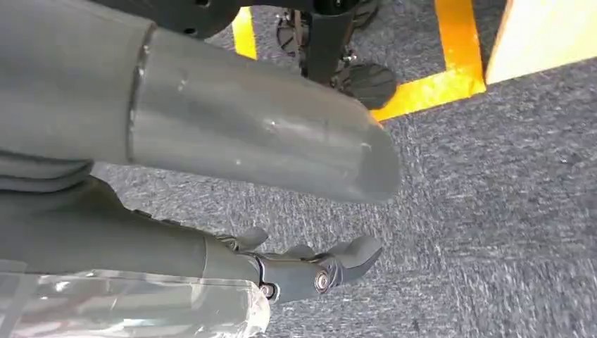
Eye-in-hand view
The camera sees the surface at <560, 189> at a depth of 49.0 cm.
The camera sees the surface at <462, 65> at a depth of 55.6 cm.
Measured from the camera, the surface at <455, 171> is 55.4 cm away.
The actual distance between the surface at <462, 65> and the surface at <286, 221> is close to 47.2 cm.
The segment joining the surface at <548, 129> and the surface at <560, 189> has a length of 9.9 cm.
The depth of the surface at <560, 133> is 49.4 cm.
By my estimate, the surface at <286, 221> is 69.2 cm from the camera.
distance from the surface at <560, 133> to the surface at <455, 171> is roughly 16.8 cm
